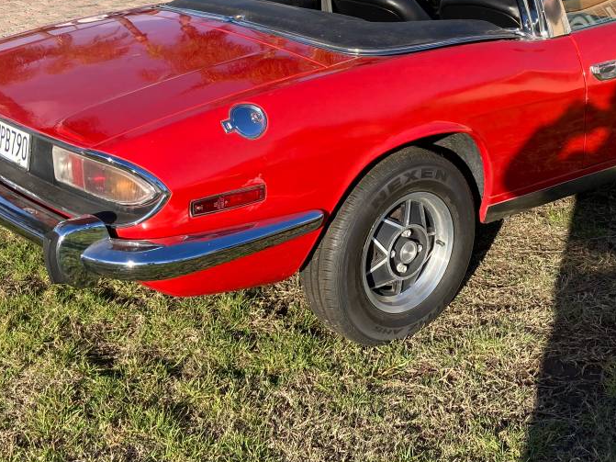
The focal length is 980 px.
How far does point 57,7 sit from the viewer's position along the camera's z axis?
10074mm

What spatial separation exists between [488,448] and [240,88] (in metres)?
1.44

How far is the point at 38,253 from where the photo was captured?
4425 millimetres

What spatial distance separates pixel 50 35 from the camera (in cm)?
424

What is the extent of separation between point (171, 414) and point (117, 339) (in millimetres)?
583

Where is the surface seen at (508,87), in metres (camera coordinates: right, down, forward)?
(0.77, -0.55, 3.73)

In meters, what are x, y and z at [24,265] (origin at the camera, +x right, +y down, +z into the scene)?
(-1.21, 0.15, 4.31)

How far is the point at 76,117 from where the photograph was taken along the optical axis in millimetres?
3338

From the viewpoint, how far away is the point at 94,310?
13.0 ft

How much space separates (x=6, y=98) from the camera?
3620 millimetres

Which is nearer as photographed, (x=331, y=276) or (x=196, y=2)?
(x=331, y=276)

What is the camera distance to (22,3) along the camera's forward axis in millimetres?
10447

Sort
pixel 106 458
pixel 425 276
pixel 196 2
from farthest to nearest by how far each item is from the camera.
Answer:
pixel 196 2 > pixel 425 276 > pixel 106 458

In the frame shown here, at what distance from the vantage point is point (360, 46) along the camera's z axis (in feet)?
11.9

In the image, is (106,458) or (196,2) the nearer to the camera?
(106,458)

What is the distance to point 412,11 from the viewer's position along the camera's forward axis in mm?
4233

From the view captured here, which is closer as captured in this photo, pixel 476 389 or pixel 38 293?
pixel 476 389

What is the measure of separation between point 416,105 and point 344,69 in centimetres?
29

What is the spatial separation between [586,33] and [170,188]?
6.60ft

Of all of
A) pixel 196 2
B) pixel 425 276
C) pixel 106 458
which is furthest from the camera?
pixel 196 2

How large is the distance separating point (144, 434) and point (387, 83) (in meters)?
1.44

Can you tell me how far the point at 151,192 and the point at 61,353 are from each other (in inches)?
34.9

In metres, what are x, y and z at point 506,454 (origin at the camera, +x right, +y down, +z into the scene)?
(0.62, 0.69, 3.07)
